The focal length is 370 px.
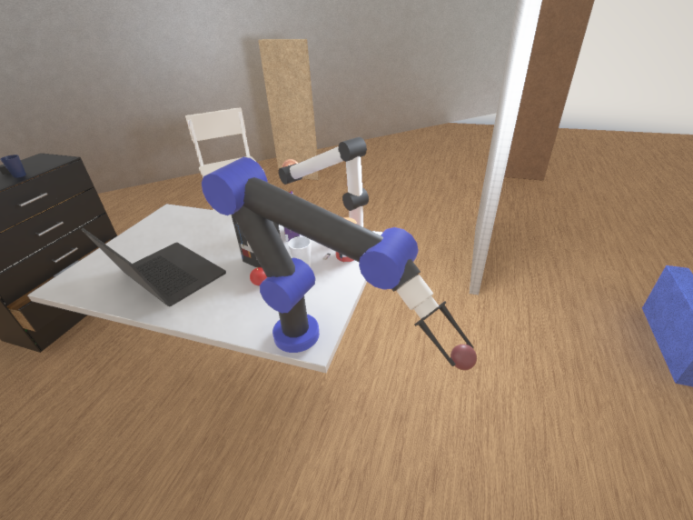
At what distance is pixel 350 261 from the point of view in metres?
1.411

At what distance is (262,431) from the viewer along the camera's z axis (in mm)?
1648

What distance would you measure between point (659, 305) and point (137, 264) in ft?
8.332

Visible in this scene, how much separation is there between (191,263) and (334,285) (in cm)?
57.2

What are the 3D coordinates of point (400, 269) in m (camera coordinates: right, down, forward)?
(0.117, 0.022, 0.816)

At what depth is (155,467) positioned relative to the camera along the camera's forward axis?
1540 millimetres

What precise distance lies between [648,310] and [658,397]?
0.580 m

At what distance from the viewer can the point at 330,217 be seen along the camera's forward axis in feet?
2.814

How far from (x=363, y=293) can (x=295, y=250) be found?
1127mm

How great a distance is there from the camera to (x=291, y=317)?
3.362 ft

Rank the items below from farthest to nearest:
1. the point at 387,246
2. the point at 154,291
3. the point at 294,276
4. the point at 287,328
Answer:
the point at 154,291 → the point at 287,328 → the point at 294,276 → the point at 387,246

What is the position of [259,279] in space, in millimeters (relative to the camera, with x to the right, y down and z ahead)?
(-301, 68, 1290)

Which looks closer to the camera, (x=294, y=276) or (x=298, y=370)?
(x=294, y=276)

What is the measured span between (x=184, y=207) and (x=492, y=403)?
68.30 inches

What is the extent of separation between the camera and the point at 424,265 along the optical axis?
8.476 ft

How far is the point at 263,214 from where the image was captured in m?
0.875

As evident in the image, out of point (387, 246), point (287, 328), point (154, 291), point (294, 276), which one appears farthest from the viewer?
point (154, 291)

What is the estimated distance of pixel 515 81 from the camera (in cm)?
161.8

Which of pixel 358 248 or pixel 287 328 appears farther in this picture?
pixel 287 328

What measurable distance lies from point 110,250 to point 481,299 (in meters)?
1.936

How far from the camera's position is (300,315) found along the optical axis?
1.032m

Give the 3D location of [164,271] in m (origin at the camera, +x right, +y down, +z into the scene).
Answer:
(-0.677, 0.044, 1.400)
